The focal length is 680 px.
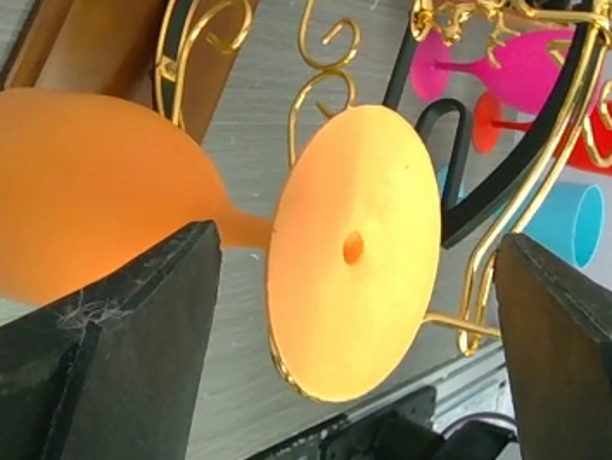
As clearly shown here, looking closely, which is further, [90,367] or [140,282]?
[140,282]

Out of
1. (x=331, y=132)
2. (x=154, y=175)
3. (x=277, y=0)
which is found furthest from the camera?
(x=277, y=0)

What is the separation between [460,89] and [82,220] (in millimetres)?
596

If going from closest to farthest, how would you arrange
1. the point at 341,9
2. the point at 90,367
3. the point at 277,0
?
1. the point at 90,367
2. the point at 277,0
3. the point at 341,9

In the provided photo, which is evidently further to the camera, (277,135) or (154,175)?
(277,135)

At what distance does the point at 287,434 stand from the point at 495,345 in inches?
16.17

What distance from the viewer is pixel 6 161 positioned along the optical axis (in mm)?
221

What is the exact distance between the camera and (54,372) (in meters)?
0.076

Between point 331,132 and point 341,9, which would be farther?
point 341,9

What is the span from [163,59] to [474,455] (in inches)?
18.36

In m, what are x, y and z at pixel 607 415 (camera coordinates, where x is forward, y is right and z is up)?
(0.081, 0.036, -0.022)

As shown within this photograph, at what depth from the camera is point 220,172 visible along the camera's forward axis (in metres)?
0.506

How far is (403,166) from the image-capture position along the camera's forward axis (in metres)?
0.184

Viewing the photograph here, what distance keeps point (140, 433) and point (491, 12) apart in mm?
243

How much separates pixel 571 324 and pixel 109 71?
363 mm

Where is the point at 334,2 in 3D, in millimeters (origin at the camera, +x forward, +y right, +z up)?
(556, 24, 192)

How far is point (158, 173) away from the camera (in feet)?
0.697

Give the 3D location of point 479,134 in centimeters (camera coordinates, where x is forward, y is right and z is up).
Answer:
(78.2, 20.6, 11.3)

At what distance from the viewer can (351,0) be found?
0.572m

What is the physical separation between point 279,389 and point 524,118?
0.472 m

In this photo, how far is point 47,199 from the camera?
0.212 meters

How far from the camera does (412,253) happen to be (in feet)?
0.631

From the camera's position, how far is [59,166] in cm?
21.3
